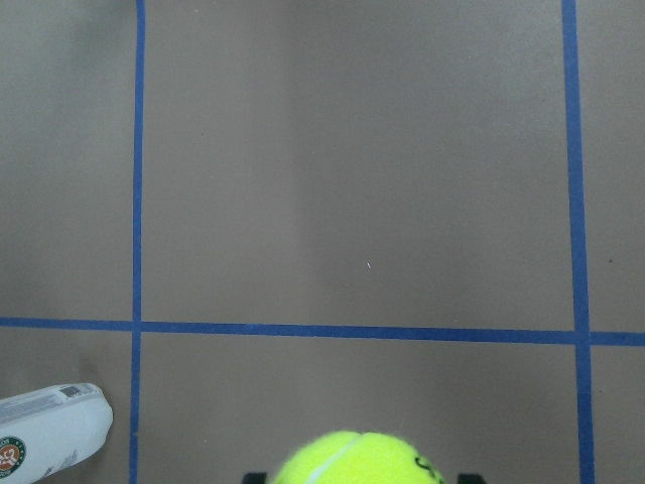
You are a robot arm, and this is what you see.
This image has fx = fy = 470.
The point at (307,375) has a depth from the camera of 0.41 m.
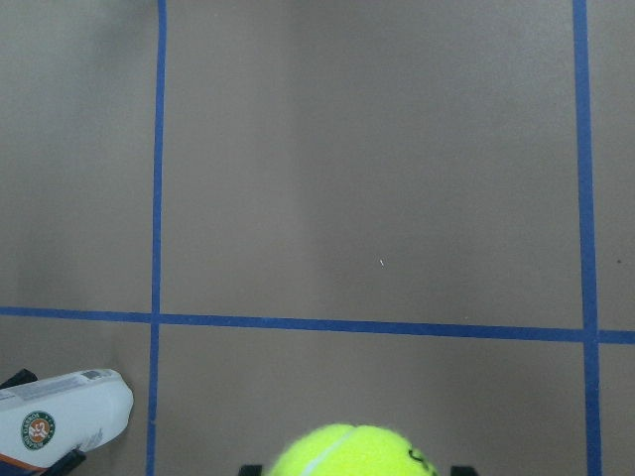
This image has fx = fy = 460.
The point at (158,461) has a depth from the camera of 0.46 m.
